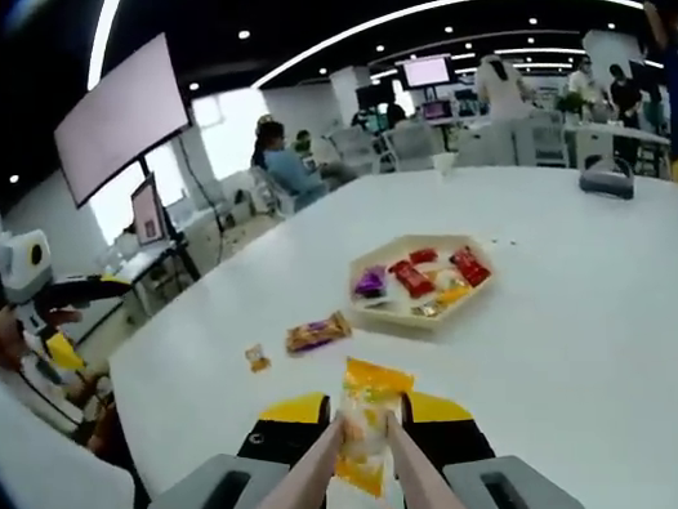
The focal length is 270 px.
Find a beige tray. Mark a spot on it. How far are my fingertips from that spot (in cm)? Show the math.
Where the fingertips would meet: pixel (389, 378), depth ≈ 12.8 cm
Beige tray: pixel (392, 251), depth ≈ 40.6 cm
Forward = object depth − fingertip depth = 40.6 − 12.8 = 27.8 cm
Right of the fingertips ≈ 2.7 cm
Down from the fingertips ≈ -7.8 cm
Straight-line distance = √(forward² + right² + down²) = √(27.8² + 2.7² + (-7.8)²) = 29.0 cm
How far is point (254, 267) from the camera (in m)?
0.586
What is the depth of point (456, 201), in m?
0.589
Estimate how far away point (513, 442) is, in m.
0.160
